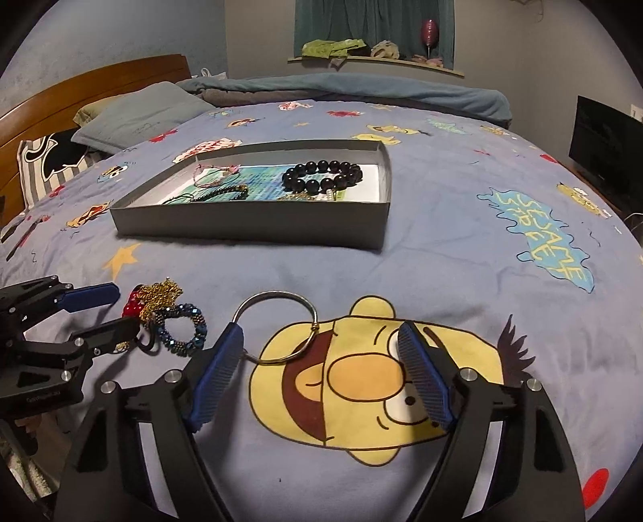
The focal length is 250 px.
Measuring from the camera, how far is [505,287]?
0.130 metres

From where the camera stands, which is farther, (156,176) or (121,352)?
(156,176)

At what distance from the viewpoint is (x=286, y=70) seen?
1.803 meters

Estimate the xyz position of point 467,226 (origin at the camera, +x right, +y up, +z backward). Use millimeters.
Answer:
(133, 33, -190)

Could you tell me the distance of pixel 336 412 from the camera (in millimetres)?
100

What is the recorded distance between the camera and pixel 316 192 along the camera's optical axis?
0.808 ft

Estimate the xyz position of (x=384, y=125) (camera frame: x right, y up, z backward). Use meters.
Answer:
(0.167, 0.348, -0.542)

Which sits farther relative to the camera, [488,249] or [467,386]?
[488,249]

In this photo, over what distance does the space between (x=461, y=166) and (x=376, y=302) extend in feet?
1.022

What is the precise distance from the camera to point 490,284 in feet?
0.435

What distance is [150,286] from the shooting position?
0.515ft

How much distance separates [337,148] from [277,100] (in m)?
1.004

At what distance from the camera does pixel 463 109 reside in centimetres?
83.1

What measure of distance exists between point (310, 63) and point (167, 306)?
2441 millimetres

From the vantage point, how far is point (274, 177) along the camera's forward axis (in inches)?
11.49

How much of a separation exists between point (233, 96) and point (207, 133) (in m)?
0.667

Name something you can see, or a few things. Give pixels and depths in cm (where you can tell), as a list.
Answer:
- rolled blanket (342,89): 97.3 cm
- silver bangle (277,327)
- blue cartoon-print cover (441,261): 15.2 cm
- tray (250,228): 17.6 cm
- wooden headboard (93,80)
